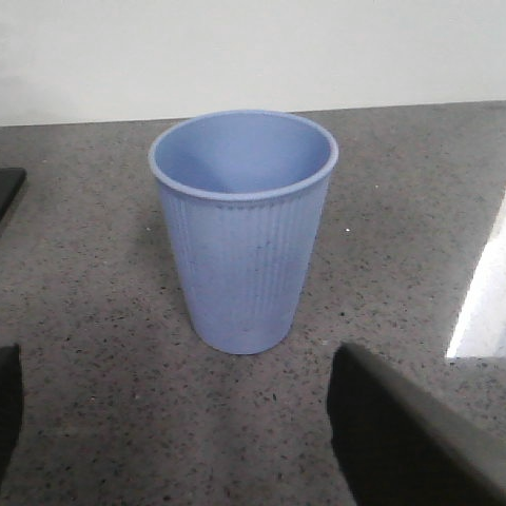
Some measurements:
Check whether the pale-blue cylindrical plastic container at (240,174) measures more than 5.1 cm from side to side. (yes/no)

Yes

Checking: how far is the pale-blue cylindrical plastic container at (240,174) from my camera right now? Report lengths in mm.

262 mm

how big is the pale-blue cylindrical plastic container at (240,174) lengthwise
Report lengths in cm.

11.6 cm

